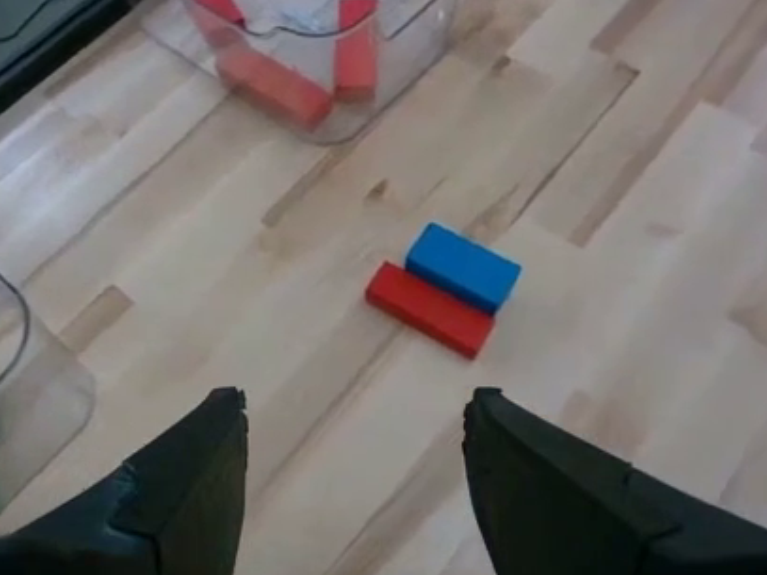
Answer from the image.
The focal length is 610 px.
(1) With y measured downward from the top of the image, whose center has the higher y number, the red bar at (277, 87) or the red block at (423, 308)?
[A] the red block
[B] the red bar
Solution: A
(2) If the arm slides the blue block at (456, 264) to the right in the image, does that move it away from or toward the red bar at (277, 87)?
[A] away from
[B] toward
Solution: A
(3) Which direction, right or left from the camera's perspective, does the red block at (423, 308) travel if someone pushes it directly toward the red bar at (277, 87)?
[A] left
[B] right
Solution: A
